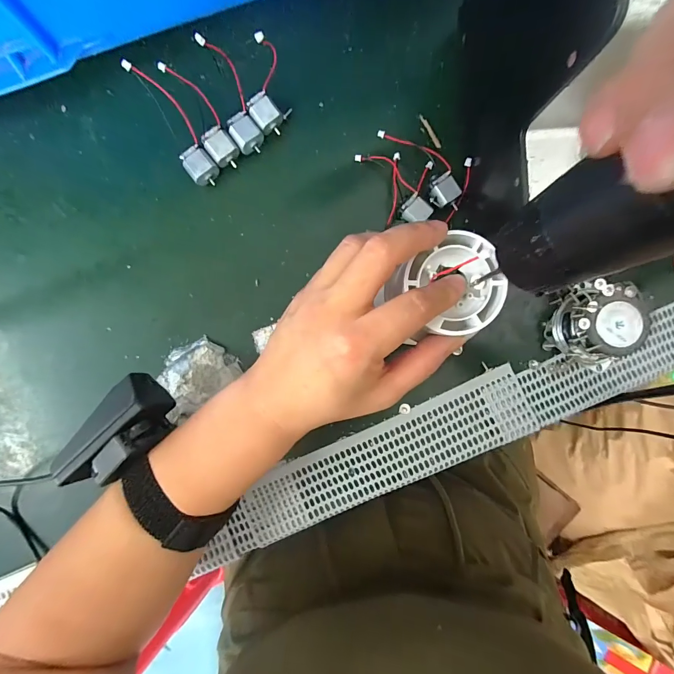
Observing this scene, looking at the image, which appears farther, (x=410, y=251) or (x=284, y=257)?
(x=284, y=257)

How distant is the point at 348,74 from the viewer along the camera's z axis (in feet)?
0.864

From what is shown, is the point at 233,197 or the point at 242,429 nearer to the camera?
the point at 242,429

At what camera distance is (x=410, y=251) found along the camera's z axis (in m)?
0.163

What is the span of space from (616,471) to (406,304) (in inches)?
31.85

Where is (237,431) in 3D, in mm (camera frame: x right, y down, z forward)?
(-53, 51, 188)

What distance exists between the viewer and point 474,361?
26.4 centimetres

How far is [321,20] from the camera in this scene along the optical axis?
0.860 ft

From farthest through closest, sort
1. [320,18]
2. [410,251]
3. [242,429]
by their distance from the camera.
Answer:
1. [320,18]
2. [242,429]
3. [410,251]

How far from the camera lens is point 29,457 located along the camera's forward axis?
27.2 centimetres

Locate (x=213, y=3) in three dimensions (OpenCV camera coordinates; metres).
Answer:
(-0.084, -0.227, 0.237)

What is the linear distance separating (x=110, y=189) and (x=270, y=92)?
0.142 meters

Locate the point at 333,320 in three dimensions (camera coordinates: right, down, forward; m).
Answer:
(-0.002, -0.008, 0.162)

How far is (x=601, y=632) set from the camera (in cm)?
69.9

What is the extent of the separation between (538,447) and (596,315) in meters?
0.731

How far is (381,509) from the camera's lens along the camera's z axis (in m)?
0.312

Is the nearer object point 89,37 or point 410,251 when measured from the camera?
point 410,251

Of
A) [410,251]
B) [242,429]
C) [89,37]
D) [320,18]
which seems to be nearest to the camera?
[410,251]

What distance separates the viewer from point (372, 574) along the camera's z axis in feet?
0.931

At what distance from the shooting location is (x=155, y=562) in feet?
0.666

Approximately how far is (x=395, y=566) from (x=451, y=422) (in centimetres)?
12.8

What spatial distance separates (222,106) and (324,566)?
1.198 feet

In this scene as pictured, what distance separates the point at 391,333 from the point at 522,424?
0.169m
